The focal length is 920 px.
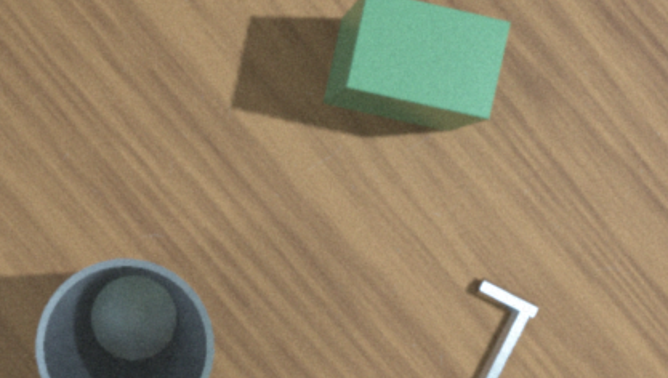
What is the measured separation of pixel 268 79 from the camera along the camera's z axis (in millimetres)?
494

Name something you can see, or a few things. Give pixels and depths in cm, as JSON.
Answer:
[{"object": "cup", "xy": [125, 346], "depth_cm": 47.1}, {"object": "hex key", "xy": [498, 353], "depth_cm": 50.4}]

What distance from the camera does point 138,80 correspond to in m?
0.481

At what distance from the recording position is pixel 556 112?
522 mm

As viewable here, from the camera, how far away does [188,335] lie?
427mm

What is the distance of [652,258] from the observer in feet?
1.737

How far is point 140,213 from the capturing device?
18.85 inches

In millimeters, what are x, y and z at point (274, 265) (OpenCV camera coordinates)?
(-32, 41, 491)

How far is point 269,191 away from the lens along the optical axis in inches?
19.37

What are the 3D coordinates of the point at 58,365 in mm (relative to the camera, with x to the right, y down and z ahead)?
(-117, 75, 377)

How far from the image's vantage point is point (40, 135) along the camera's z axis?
1.544 feet
